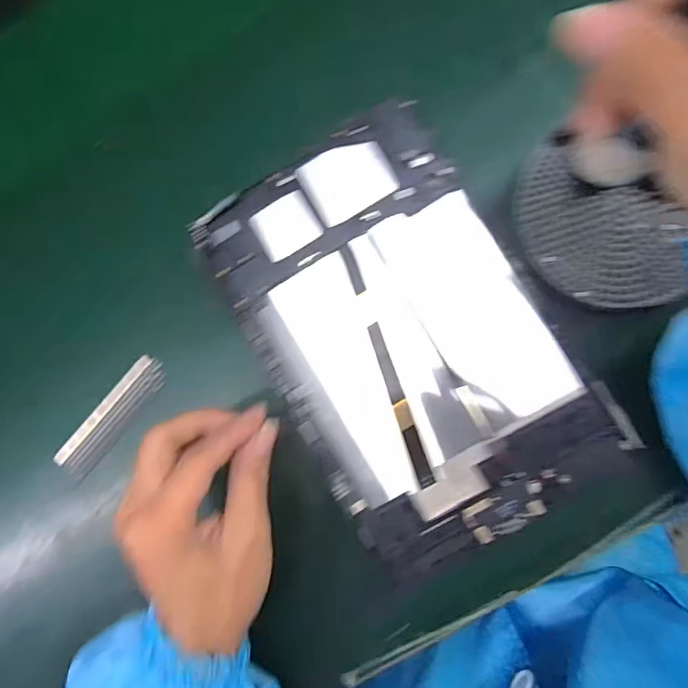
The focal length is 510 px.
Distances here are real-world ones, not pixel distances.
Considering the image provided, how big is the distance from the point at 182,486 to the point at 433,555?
0.14 meters

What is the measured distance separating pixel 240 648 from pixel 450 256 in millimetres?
234

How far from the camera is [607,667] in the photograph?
0.27m

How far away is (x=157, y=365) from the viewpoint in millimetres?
327

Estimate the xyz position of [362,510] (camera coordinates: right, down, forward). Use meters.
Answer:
(0.010, 0.092, 0.282)

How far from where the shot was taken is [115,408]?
1.076 ft

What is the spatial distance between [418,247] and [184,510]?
18.7 centimetres

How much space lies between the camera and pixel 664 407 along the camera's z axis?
0.849 ft

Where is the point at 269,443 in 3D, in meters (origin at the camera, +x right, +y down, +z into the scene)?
(-0.038, 0.051, 0.258)

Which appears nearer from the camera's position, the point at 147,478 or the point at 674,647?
the point at 147,478

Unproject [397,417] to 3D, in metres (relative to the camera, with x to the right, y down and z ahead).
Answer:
(0.030, 0.042, 0.287)

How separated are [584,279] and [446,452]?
0.13 metres

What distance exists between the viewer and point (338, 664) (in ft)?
1.01

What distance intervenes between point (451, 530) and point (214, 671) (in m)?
0.14

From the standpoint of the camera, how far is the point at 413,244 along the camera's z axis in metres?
0.29

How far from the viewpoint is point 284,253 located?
0.29 meters

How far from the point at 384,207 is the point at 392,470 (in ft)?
0.49

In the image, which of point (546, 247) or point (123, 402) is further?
point (123, 402)

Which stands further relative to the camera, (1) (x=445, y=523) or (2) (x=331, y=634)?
(2) (x=331, y=634)

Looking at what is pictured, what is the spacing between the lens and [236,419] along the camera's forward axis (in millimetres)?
255

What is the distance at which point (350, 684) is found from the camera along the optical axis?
0.30m
